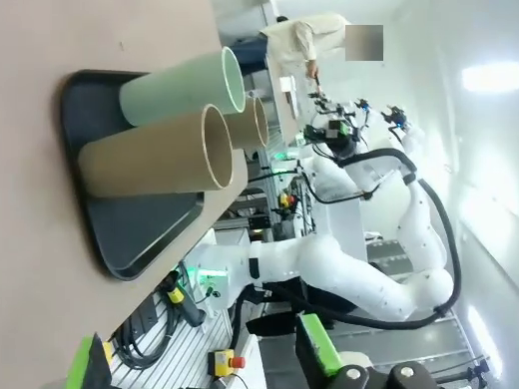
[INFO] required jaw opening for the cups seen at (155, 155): 7.1 centimetres
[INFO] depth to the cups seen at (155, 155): 33.3 centimetres
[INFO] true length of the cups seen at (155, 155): 16.6 centimetres
